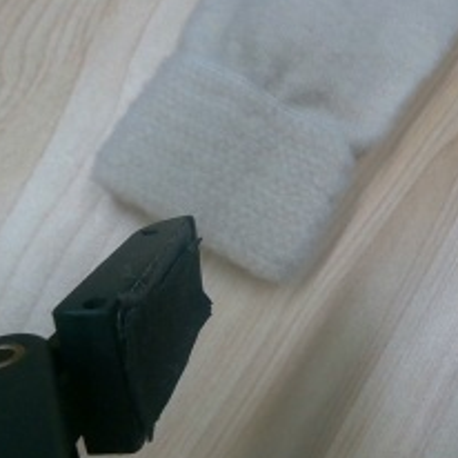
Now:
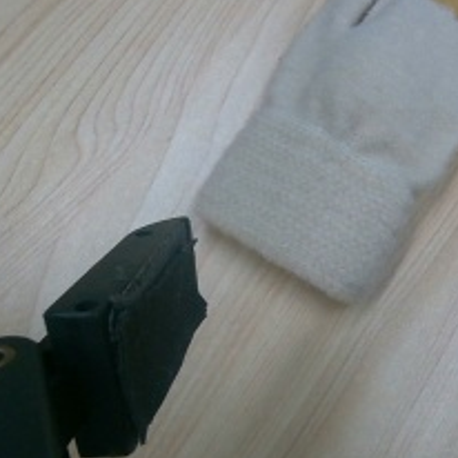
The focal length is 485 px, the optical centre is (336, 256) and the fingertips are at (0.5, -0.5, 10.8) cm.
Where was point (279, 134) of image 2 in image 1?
[192, 83]
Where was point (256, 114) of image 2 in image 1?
[167, 60]
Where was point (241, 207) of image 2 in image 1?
[145, 170]
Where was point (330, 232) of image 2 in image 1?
[252, 198]
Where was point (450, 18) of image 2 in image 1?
out of view
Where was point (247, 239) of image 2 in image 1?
[153, 207]
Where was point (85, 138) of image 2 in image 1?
out of view
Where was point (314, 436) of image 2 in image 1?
[238, 438]
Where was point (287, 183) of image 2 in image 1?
[201, 141]
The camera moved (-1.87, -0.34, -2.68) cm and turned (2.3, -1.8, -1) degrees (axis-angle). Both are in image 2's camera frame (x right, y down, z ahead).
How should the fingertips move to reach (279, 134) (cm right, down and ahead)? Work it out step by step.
Same point in image 1: (192, 83)
Lens distortion: small
With the camera's turn undone = (192, 83) rotated by (-2.3, 1.8, 1) degrees = (213, 104)
Shift in x = 213 - 279 = -66 px
Pixels from centre = 213 - 336 = -123 px
Depth = (focal length × move right - pixels from centre × move ahead) / shift = (485 × (-1.87) - (-123) × (-2.68)) / (-66) = (-906.95 - 329.64) / (-66) = -1236.59 / (-66) = 18.7 cm
Right of the camera = (x - centre x) × depth / focal length = (279 - 336) × 18.7 / 485 = -2.2 cm
Down from the camera = (y - centre y) × depth / focal length = (134 - 256) × 18.7 / 485 = -4.7 cm
From the fingertips = (right, down, depth) - fingertips = (-2.2, -4.7, 18.7) - (0.5, -0.5, 10.8) = (-2.7, -4.2, 7.9) cm
Between the fingers? no
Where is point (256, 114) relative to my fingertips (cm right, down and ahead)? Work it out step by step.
Same point in image 1: (167, 60)
Lens distortion: small
With the camera's turn undone = (167, 60) rotated by (-2.3, 1.8, 1) degrees = (190, 81)
Shift in x = 190 - 256 = -66 px
Pixels from centre = 190 - 336 = -146 px
Depth = (focal length × move right - pixels from centre × move ahead) / shift = (485 × (-1.87) - (-146) × (-2.68)) / (-66) = (-906.95 - 391.28) / (-66) = -1298.23 / (-66) = 19.7 cm
Right of the camera = (x - centre x) × depth / focal length = (256 - 336) × 19.7 / 485 = -3.2 cm
Down from the camera = (y - centre y) × depth / focal length = (114 - 256) × 19.7 / 485 = -5.8 cm
From the fingertips = (right, down, depth) - fingertips = (-3.2, -5.8, 19.7) - (0.5, -0.5, 10.8) = (-3.7, -5.3, 8.9) cm
Between the fingers? no
